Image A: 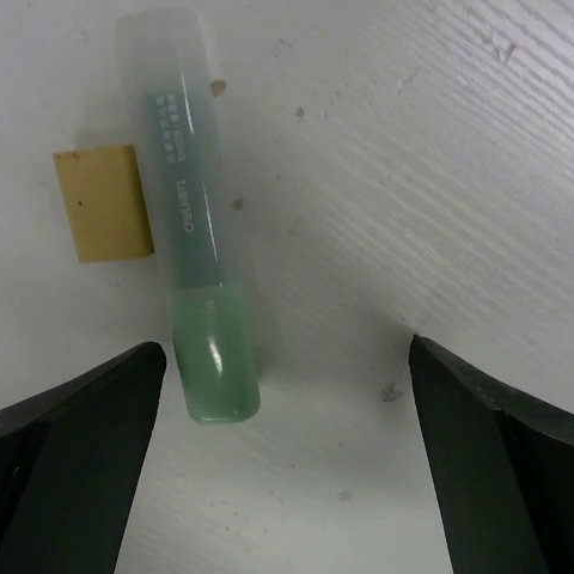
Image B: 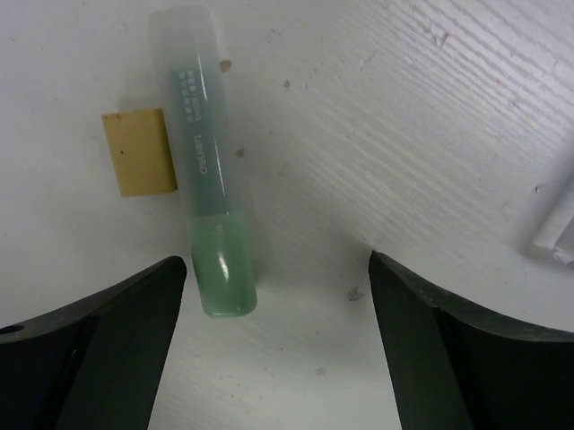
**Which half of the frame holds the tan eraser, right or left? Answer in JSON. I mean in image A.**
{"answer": "left"}

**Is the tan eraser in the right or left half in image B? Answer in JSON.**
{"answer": "left"}

